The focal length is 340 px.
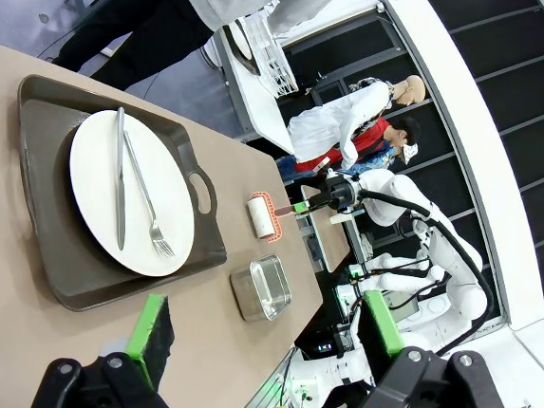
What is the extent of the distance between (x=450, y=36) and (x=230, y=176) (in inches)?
171.64

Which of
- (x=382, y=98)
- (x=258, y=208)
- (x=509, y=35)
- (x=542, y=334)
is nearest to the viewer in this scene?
(x=258, y=208)

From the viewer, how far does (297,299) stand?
3.276 feet

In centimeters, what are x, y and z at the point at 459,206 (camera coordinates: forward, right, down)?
(398.9, 239.9, 2.8)

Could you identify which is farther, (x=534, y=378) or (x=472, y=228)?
(x=472, y=228)

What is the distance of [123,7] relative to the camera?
3.233 ft

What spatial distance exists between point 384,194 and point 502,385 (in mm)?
3238

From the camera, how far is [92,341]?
1.076 ft

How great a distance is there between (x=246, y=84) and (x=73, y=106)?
1068 mm

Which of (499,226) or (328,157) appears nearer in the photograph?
(328,157)

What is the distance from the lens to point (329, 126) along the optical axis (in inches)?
75.80

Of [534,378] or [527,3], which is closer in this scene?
[534,378]

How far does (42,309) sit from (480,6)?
5.334 meters

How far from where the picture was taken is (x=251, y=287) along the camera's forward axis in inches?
25.29

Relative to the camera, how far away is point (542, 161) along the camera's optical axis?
3.414 metres

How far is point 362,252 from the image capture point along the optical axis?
13.694ft

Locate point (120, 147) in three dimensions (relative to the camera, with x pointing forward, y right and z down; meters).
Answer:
(0.466, -0.221, -0.083)

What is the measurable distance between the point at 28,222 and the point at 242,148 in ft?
2.521

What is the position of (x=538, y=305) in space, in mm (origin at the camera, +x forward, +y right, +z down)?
(3426, 3515, 1313)

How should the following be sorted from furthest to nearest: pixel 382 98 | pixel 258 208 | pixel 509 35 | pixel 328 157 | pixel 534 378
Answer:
pixel 509 35 > pixel 534 378 > pixel 328 157 > pixel 382 98 > pixel 258 208

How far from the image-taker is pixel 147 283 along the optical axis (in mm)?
438

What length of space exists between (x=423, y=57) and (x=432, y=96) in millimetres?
520

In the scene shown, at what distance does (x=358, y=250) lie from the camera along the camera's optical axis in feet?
13.652
